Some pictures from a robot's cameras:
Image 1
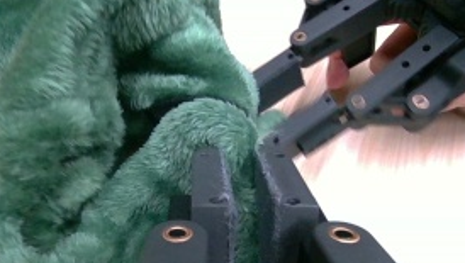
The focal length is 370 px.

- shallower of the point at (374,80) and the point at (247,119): The point at (247,119)
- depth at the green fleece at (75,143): 9.5 centimetres
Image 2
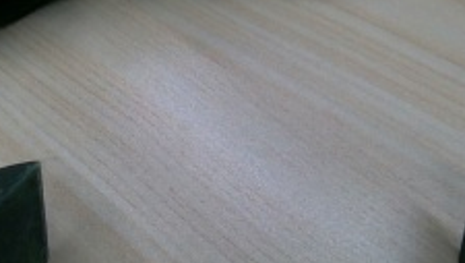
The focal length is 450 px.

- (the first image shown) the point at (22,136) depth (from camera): 8.9 centimetres
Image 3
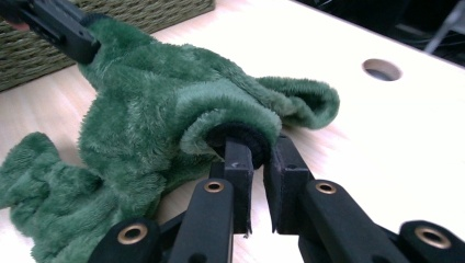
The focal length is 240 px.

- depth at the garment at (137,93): 11.6 centimetres
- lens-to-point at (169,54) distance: 12.3 centimetres
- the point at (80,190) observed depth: 17.6 centimetres
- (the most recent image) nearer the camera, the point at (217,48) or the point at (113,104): The point at (113,104)
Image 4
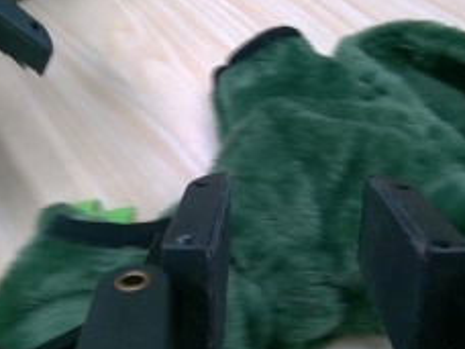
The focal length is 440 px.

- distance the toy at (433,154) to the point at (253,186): 5.9 centimetres
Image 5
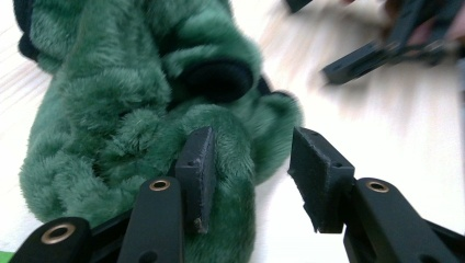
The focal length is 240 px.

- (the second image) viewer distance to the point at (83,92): 11.8 centimetres
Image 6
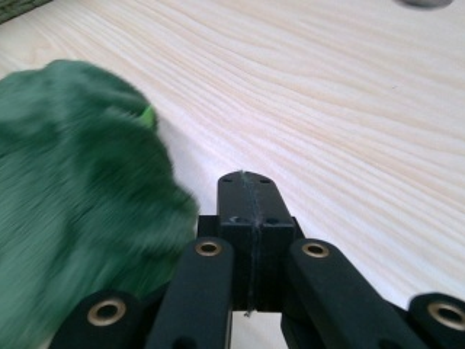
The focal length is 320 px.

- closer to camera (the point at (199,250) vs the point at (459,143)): The point at (199,250)
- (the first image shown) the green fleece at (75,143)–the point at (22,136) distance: 1.3 centimetres
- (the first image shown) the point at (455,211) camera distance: 21.3 centimetres
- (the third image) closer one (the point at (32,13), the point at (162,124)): The point at (162,124)
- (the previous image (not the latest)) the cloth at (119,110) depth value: 10.8 centimetres
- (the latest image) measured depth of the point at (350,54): 24.0 centimetres
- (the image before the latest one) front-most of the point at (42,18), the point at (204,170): The point at (204,170)
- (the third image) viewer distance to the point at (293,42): 35.3 centimetres
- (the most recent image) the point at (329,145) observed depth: 19.2 centimetres
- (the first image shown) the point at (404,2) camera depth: 17.7 centimetres
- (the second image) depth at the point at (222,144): 11.2 centimetres
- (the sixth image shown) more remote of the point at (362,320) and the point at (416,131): The point at (416,131)
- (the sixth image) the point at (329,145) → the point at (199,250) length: 14.1 centimetres
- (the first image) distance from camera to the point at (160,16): 11.7 centimetres
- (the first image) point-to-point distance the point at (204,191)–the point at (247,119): 4.7 centimetres
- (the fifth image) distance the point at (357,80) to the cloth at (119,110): 19.2 centimetres
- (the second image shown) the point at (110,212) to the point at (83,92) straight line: 3.5 centimetres
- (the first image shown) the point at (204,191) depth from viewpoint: 8.4 centimetres
